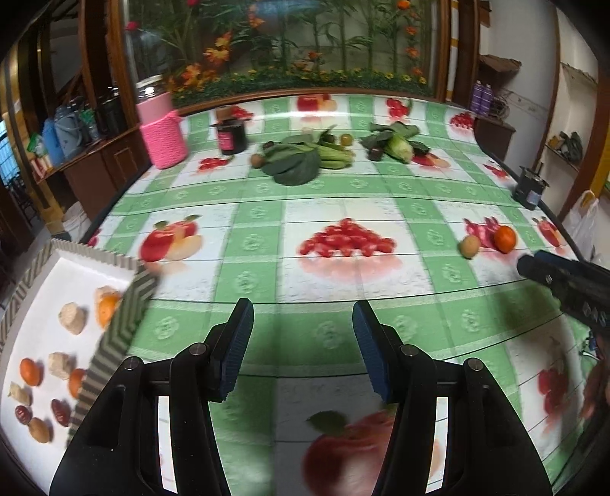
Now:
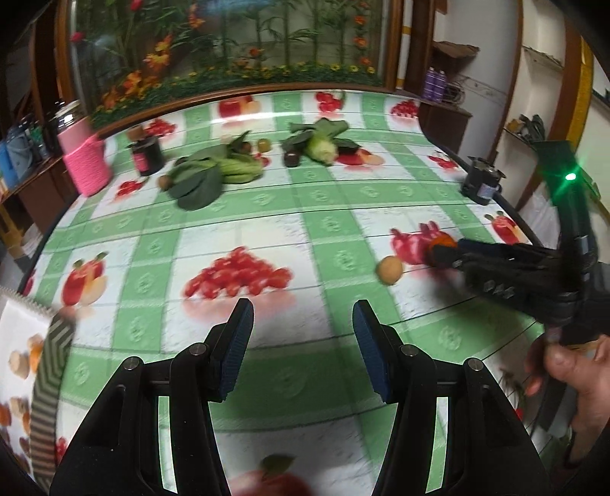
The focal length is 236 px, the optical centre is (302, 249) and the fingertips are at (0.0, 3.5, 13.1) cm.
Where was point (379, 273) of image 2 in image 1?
[461, 249]
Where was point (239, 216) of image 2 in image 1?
[340, 195]
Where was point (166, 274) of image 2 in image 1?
[276, 235]
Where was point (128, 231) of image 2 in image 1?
[222, 198]
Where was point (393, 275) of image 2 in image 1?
[472, 251]
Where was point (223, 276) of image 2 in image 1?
[336, 240]
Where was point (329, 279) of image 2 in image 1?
[425, 249]
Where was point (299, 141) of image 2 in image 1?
[382, 139]
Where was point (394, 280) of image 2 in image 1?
[472, 256]
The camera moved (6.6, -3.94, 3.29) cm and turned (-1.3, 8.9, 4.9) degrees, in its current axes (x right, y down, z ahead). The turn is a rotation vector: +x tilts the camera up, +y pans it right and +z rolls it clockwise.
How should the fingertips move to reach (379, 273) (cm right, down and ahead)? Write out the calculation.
Same point in image 1: (461, 249)
Lens distortion: too large to triangulate
Depth by eye: about 19.5 cm
Right of the camera: about 6.7 cm
Down from the camera: about 2.1 cm
From the fingertips = (right, down, depth) - fingertips = (6.7, 2.1, 19.5) - (0.0, 3.5, 13.1) = (6.7, -1.4, 6.4) cm
Between the fingers? no
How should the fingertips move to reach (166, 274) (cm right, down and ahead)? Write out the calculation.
Same point in image 1: (276, 235)
Lens distortion: too large to triangulate
Depth by eye: about 19.9 cm
Right of the camera: about -13.1 cm
Down from the camera: about 2.4 cm
From the fingertips = (right, down, depth) - fingertips = (-13.1, 2.4, 19.9) - (0.0, 3.5, 13.1) = (-13.1, -1.1, 6.8) cm
Between the fingers? no
